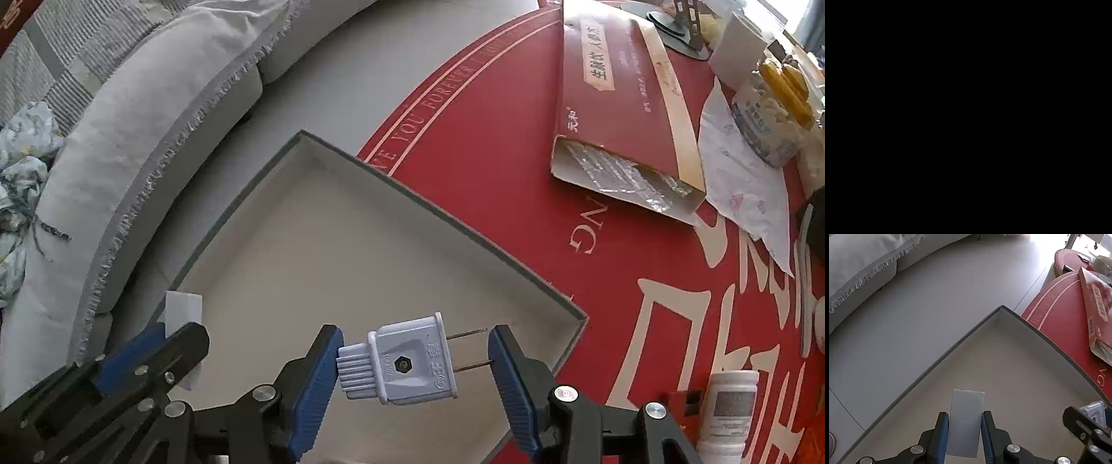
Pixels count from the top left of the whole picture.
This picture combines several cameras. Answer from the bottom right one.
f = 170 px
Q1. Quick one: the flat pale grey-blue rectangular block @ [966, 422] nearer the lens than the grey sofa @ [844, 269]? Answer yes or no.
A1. yes

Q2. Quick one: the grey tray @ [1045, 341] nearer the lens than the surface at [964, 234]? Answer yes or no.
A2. yes

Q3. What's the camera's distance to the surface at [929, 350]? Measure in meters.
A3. approximately 0.701 meters

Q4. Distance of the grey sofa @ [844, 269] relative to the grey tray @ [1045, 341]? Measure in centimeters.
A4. approximately 63.7 centimeters

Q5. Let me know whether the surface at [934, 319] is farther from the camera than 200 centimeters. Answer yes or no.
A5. no

